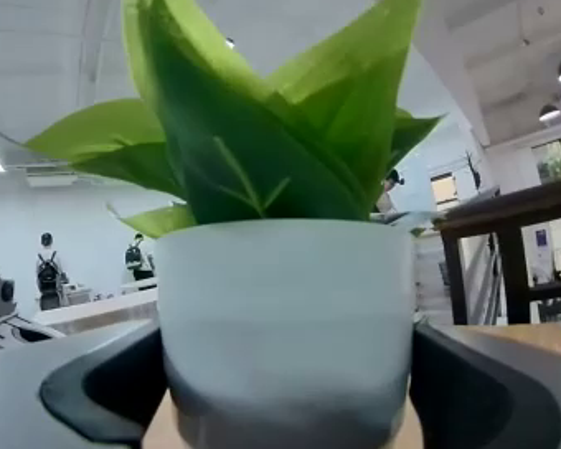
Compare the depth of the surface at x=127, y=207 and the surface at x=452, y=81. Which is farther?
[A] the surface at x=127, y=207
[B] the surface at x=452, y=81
A
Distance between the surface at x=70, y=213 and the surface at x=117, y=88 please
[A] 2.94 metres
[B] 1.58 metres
A
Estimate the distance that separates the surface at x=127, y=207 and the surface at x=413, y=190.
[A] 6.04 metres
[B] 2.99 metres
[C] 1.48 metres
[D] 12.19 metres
A
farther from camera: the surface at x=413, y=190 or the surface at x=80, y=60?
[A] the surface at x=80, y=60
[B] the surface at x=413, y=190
B
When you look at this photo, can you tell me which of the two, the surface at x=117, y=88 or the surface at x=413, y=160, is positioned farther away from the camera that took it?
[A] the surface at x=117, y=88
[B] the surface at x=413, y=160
B
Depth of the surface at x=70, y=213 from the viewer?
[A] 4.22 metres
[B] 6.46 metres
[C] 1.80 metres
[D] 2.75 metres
A
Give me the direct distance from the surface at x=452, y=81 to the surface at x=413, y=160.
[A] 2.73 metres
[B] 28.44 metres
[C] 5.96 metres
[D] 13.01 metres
A
